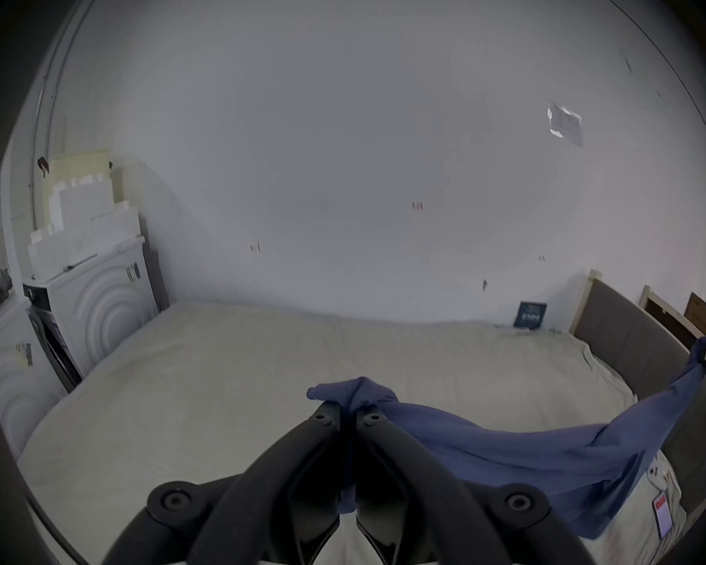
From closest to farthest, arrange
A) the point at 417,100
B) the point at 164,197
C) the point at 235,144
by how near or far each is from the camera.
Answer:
1. the point at 417,100
2. the point at 235,144
3. the point at 164,197

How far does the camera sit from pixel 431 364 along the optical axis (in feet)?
2.39

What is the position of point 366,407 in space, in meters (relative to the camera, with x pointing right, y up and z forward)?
(0.006, -0.057, 0.102)

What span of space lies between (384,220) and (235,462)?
0.88 meters

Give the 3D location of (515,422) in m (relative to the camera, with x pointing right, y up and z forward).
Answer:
(0.444, -0.371, 0.482)

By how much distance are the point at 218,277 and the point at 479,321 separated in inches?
48.94

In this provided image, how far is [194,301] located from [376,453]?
1.22 m

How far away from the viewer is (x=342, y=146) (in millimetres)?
796

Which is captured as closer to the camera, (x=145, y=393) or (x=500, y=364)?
(x=145, y=393)

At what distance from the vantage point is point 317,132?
30.69 inches

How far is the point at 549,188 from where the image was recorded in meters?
0.76

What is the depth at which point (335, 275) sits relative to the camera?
3.247 ft

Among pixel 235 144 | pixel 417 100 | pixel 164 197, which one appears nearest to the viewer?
pixel 417 100

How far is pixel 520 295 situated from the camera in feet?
3.10

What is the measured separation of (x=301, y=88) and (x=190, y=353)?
3.396ft

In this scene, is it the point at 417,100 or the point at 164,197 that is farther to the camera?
the point at 164,197

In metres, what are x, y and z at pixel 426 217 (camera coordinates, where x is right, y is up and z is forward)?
(0.279, 0.250, 0.872)

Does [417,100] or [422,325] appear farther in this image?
[422,325]

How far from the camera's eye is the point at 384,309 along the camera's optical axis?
102.6 cm

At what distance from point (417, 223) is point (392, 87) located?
1.756 feet

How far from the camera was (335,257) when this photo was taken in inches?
37.84

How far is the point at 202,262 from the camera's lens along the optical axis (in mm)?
1022

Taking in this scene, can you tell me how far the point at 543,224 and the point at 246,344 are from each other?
4.191 feet
